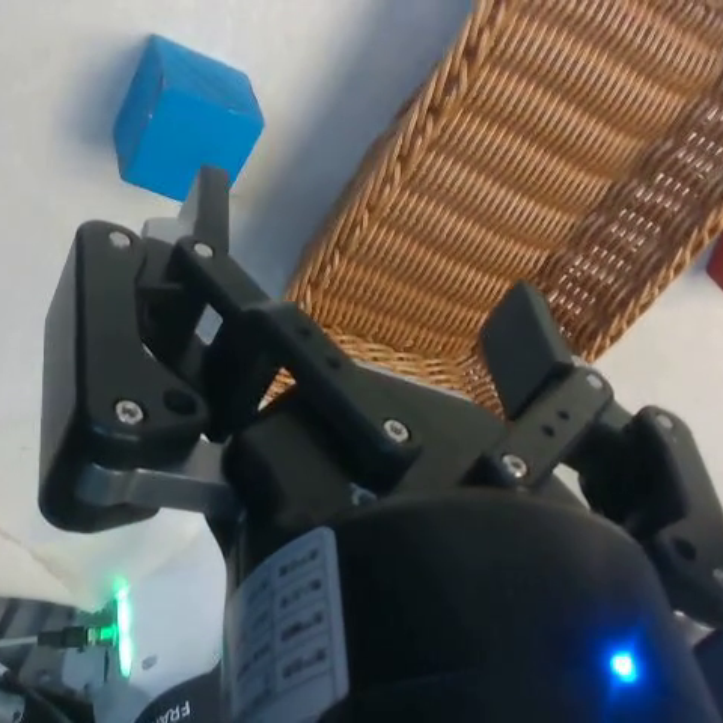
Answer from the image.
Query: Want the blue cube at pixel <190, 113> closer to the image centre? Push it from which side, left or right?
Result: left
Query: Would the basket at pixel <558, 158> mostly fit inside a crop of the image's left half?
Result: no
